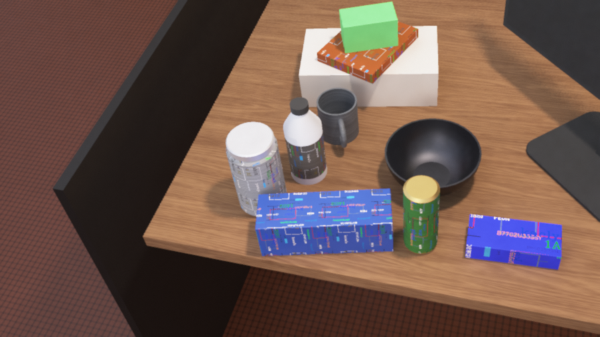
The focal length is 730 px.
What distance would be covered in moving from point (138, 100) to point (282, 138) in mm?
280

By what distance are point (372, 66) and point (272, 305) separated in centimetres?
95.8

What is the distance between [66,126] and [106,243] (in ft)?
4.70

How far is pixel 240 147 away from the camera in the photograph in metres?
1.13

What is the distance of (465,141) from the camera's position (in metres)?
1.23

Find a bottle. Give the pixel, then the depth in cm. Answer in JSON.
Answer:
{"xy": [305, 144], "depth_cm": 118.8}

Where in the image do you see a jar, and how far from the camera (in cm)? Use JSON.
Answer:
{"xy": [254, 164], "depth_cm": 112.7}

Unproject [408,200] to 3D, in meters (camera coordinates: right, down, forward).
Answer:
(0.157, 0.046, 1.054)

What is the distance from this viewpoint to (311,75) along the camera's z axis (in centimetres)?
133.3

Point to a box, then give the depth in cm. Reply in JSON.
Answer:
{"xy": [514, 241], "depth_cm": 109.8}

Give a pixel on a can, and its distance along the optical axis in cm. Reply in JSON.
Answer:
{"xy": [420, 214], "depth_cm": 106.3}

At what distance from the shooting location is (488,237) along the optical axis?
110.8 centimetres

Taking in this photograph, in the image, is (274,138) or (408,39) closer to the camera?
(274,138)

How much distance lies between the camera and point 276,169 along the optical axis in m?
1.16

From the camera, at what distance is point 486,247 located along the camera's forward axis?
3.599 feet

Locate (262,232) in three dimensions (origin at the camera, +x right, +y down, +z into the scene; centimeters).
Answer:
(-5.7, 9.9, 112.5)

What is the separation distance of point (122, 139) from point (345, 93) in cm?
41.3

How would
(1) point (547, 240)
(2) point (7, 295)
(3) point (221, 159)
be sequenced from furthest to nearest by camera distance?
(2) point (7, 295) → (3) point (221, 159) → (1) point (547, 240)

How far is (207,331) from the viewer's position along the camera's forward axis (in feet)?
6.17

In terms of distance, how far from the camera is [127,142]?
1.35 meters

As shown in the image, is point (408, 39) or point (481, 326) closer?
point (408, 39)
